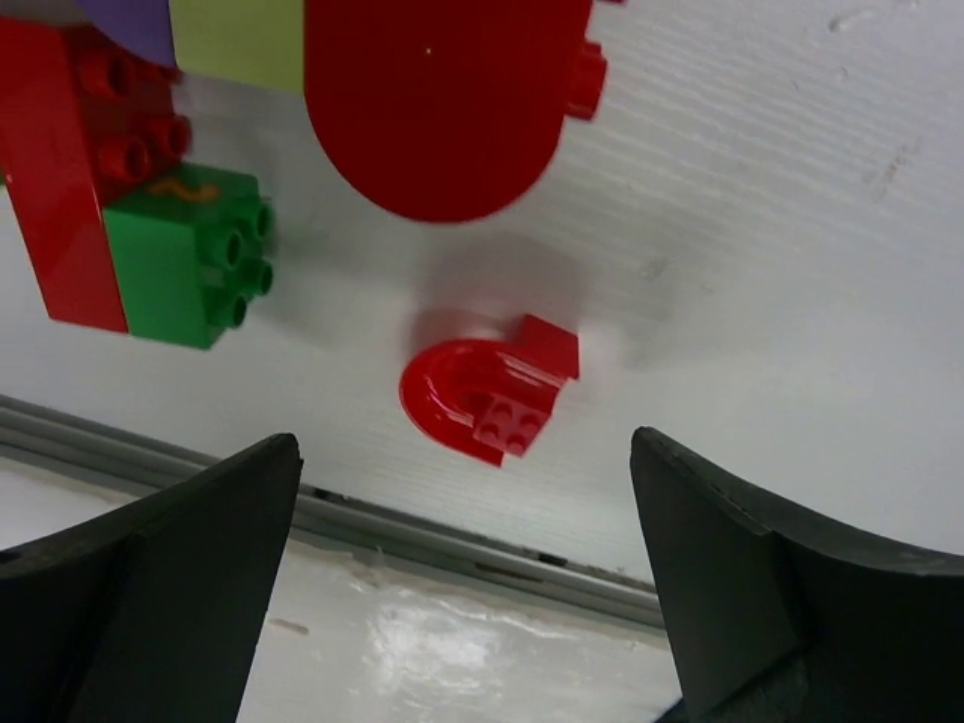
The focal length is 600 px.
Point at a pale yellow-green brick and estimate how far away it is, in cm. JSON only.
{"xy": [246, 41], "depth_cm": 8.3}
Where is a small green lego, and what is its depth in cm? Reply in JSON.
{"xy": [189, 232], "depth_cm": 12.0}
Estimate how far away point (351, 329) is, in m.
0.168
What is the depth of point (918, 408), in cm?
16.5
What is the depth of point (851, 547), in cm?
7.4
